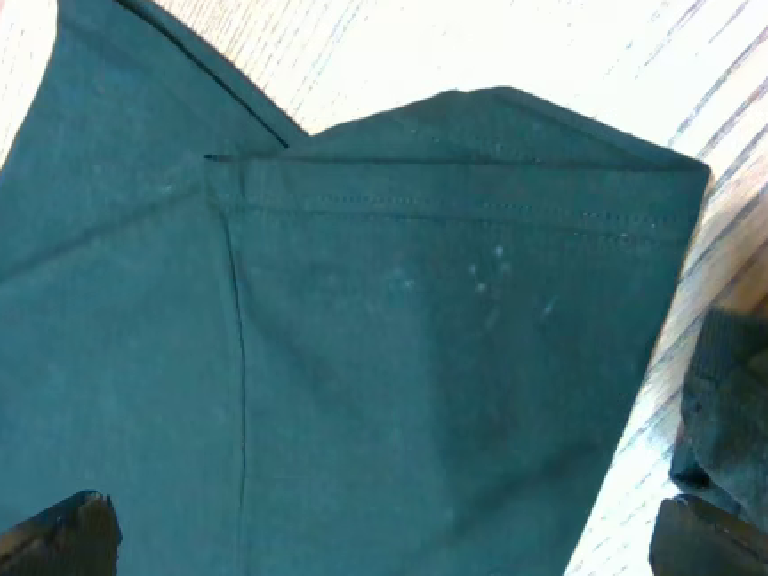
### How far forward until the jaws are level with the fabric located at column 296, row 335?
[A] 5.2 inches
[B] 10.1 inches
A

### Quick one: lateral offset from the jaws to the fabric located at column 296, row 335?
[A] right: 1.4 inches
[B] left: 1.4 inches
B

